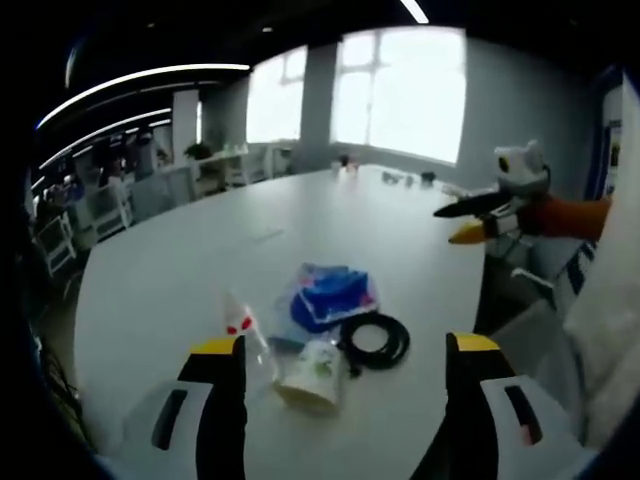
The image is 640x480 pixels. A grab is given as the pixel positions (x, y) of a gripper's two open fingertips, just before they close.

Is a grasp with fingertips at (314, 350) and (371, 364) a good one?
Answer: No

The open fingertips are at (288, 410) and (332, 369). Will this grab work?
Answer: No

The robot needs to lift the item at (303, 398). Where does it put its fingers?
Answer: [[280, 372], [349, 370]]

